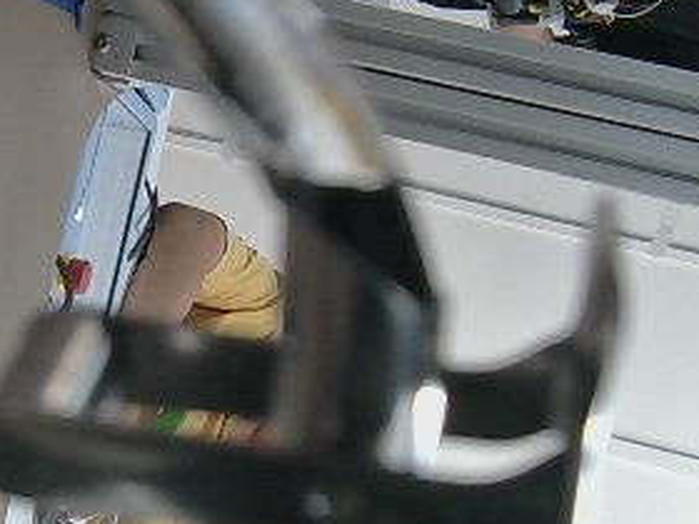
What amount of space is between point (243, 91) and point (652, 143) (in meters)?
0.463

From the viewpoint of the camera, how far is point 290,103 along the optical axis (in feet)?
0.475

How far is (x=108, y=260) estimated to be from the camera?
106.5 cm

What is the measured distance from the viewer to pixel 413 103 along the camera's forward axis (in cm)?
59.0

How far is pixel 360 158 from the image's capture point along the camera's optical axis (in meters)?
0.140

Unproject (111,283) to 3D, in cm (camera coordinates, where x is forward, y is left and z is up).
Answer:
(108.9, 22.7, -2.0)

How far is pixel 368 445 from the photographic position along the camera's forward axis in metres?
0.140

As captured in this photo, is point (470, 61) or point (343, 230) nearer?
point (343, 230)

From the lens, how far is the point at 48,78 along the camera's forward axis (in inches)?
21.90

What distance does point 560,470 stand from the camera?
14.0 cm

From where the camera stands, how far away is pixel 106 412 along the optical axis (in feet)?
0.549

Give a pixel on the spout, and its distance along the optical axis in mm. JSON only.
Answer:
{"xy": [323, 230], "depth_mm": 139}

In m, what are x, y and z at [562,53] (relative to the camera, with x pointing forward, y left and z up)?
(0.584, -0.101, 0.100)

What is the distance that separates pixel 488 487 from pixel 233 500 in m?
0.031

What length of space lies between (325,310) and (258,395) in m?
0.041
